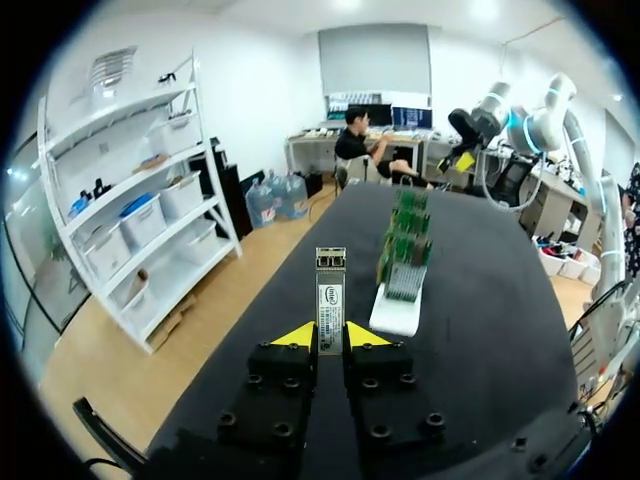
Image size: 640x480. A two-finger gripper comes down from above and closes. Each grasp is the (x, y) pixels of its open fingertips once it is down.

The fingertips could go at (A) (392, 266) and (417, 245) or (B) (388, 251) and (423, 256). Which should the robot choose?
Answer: A

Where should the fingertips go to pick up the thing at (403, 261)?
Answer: [[378, 250], [432, 257]]

